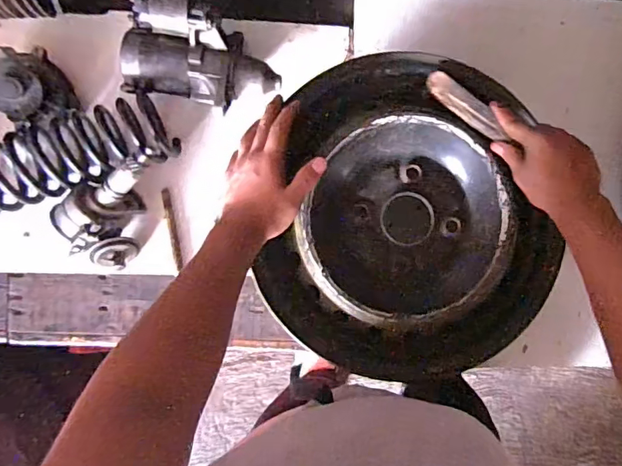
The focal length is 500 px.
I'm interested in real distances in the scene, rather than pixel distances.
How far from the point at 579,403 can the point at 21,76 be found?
4.637 feet

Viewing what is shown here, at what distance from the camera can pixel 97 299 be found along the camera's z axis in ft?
2.510

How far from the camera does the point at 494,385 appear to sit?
1.348 m

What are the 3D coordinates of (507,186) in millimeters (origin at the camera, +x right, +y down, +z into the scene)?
(236, -56, 570)

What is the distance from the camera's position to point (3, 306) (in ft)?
2.527

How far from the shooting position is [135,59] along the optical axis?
0.698 m

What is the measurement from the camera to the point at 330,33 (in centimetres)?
75.7

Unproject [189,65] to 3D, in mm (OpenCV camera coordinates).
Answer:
(-144, -210, 693)

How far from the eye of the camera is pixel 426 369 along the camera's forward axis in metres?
0.570

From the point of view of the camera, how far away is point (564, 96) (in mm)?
752

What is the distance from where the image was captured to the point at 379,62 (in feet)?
1.991

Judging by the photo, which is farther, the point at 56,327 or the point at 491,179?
the point at 56,327

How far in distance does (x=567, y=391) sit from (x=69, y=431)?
1338 mm

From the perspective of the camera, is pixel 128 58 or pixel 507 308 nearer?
pixel 507 308

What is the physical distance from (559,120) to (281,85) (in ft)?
1.438

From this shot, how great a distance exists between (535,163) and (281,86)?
1.225ft

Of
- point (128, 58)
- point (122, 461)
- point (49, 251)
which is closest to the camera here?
point (122, 461)

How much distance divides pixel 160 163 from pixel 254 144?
22.2 centimetres

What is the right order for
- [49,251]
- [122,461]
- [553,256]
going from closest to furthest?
[122,461]
[553,256]
[49,251]

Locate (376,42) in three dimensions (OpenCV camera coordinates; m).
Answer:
(0.104, -0.278, 0.750)

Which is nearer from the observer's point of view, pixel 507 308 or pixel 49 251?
pixel 507 308

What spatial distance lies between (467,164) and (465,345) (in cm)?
21.8

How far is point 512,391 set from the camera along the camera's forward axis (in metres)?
1.340
